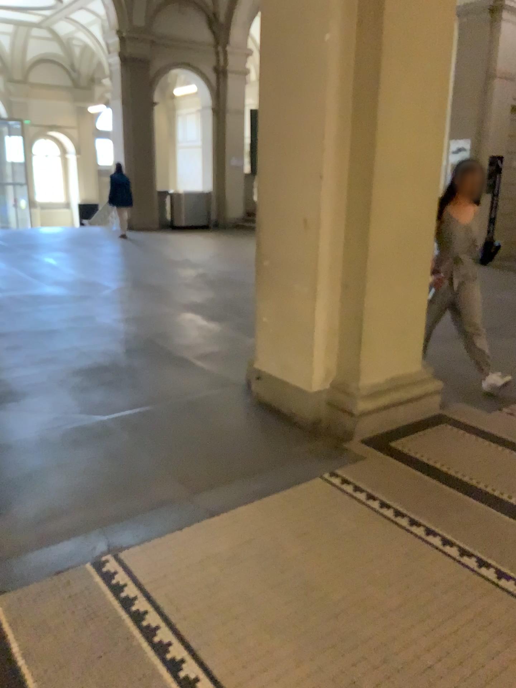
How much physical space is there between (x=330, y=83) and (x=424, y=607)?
2385 millimetres

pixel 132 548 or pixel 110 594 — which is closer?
pixel 110 594

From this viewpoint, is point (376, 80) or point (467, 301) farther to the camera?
point (467, 301)

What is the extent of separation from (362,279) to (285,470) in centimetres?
111

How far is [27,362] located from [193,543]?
8.69 ft

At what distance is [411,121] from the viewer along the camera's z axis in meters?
2.98

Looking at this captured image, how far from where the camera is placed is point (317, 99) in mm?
2920

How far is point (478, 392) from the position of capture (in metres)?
3.87

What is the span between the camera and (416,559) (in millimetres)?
2160

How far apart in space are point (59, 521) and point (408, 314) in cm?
213

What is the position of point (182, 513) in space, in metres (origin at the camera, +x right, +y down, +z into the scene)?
(-0.32, 0.72, 2.44)

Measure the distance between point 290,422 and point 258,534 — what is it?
1.19 metres

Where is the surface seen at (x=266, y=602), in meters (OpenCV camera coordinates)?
(0.02, 0.87, 1.92)

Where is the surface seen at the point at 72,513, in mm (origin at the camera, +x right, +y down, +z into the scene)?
(-786, 722, 2434)

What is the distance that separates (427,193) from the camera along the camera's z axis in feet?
10.5

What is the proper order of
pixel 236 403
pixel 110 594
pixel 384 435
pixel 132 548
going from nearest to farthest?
pixel 110 594, pixel 132 548, pixel 384 435, pixel 236 403

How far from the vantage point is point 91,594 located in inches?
76.4

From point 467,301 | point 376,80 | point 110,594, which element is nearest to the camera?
point 110,594

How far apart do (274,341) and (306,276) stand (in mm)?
521

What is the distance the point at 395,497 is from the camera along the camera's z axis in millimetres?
2580

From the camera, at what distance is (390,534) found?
2.31 m

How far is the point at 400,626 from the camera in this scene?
1.84 m

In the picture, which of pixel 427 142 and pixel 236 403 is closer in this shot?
pixel 427 142
